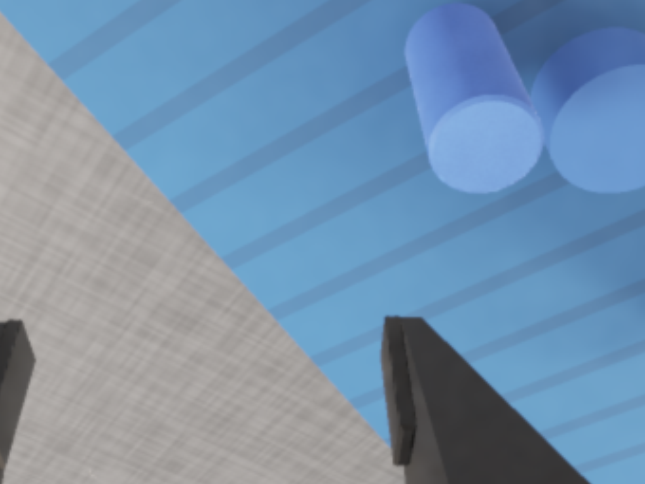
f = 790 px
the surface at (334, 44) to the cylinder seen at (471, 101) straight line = 7 cm
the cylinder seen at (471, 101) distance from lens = 19 cm
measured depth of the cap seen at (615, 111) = 23 cm
